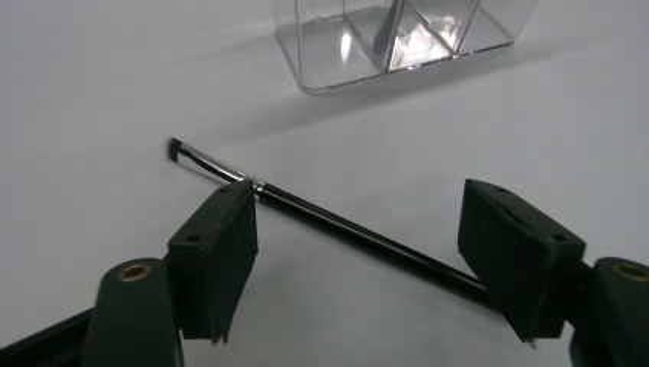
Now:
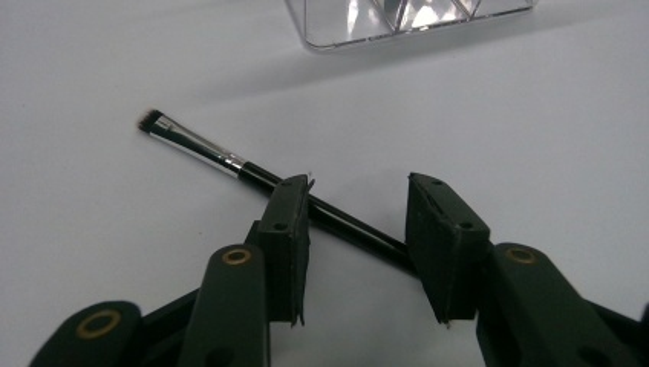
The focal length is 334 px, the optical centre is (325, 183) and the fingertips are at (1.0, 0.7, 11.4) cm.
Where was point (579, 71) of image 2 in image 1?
[561, 100]
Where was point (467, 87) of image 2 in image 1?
[455, 122]
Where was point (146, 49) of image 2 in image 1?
[158, 95]
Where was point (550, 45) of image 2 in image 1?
[531, 77]
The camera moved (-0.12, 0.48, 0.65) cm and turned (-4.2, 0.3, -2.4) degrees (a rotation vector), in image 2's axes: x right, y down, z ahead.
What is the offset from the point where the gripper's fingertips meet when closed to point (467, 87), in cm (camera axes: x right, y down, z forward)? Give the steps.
Match in image 1: (455, 122)
Lens distortion: small
Without the rotation = (455, 122) rotated by (4.2, -0.3, 2.4) degrees = (458, 102)
Parallax in y = 102 − 87 = 15 px
Pixels from centre = 102 − 183 = -81 px
Depth = (focal length × move down − pixels from centre × move ahead) ÷ parallax = (334 × 0.48 − (-81) × 0.65) ÷ 15 = (160.32 − (-52.65)) ÷ 15 = 212.97 ÷ 15 = 14.2 cm
Right of the camera = (x − centre x) × depth ÷ focal length = (467 − 325) × 14.2 ÷ 334 = 6.0 cm
Down from the camera = (y − centre y) × depth ÷ focal length = (87 − 183) × 14.2 ÷ 334 = -4.1 cm
Offset = (right, down, depth) − fingertips = (6.0, -4.1, 14.2) − (1.0, 0.7, 11.4) = (5.0, -4.8, 2.8) cm
Between the fingers? no
